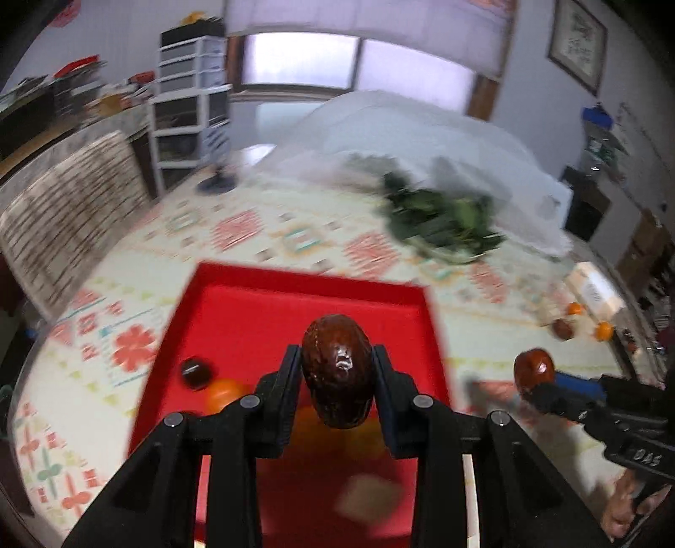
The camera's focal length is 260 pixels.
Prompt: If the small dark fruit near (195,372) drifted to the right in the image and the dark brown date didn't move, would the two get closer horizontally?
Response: Yes

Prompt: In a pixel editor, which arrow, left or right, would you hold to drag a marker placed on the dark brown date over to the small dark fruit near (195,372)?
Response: Left

